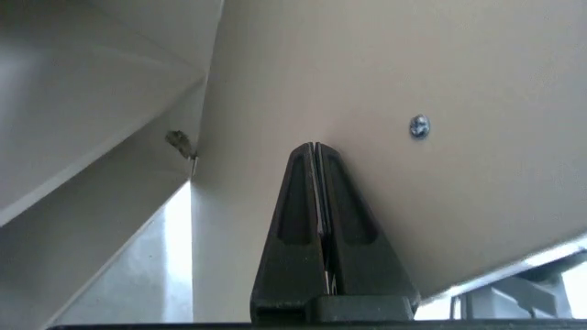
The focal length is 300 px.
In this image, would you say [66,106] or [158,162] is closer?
[66,106]

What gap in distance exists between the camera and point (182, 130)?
1.667 ft

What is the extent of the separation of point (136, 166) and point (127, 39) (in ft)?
0.757

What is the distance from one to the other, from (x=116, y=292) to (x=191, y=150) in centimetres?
33.1

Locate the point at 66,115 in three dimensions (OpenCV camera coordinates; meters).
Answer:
(-0.246, -0.057, 0.326)

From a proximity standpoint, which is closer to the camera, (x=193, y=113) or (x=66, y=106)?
(x=66, y=106)

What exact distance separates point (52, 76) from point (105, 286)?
42.6 centimetres

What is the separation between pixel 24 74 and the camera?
1.089ft

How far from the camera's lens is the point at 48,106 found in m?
0.323

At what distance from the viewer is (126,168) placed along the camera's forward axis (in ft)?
1.830

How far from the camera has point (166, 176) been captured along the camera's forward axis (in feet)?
1.814

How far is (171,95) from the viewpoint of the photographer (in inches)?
15.74

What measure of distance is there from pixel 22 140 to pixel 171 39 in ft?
0.733

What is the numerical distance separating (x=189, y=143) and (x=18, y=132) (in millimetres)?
239

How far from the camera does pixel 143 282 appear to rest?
2.017 ft

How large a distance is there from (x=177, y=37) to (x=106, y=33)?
9.7cm

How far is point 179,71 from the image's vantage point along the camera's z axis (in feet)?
1.401

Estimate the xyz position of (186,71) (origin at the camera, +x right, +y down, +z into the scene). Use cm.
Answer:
(-15.2, -14.0, 43.3)

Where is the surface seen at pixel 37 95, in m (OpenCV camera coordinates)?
(-0.277, -0.078, 0.325)

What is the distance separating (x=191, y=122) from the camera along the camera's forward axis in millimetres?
488
